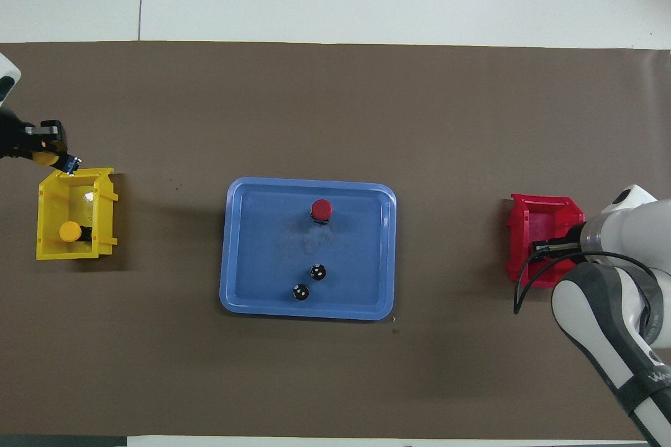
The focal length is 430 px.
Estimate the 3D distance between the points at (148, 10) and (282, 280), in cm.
64.5
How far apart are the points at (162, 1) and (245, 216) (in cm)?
50.4
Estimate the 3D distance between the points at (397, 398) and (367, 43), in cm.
72.6
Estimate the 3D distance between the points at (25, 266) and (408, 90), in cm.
85.3
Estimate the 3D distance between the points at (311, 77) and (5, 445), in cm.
172.8
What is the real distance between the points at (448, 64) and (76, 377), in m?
0.973
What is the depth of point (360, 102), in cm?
88.6
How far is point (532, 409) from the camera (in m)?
0.815
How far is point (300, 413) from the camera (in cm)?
81.6
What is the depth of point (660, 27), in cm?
91.3
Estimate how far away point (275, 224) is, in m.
0.853
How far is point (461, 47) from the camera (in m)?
0.896
